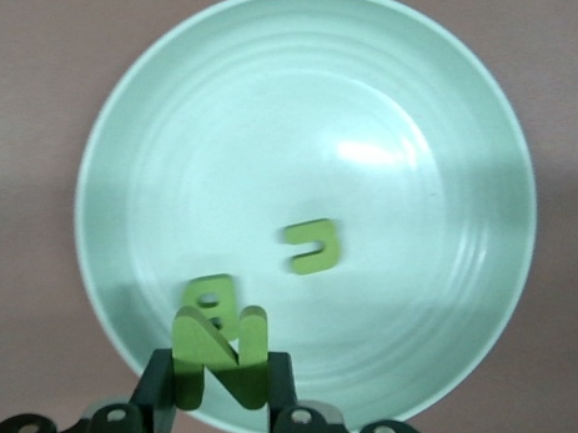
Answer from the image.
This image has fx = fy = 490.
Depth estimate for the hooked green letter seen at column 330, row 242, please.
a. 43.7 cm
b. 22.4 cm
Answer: b
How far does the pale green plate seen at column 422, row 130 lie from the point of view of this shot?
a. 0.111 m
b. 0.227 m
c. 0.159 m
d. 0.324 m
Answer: b
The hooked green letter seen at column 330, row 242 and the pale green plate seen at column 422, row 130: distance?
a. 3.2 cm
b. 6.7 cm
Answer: b
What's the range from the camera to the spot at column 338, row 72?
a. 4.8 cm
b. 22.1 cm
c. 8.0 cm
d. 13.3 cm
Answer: b
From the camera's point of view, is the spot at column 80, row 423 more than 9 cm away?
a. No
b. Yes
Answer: b
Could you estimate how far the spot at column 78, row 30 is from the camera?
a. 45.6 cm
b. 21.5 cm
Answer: b
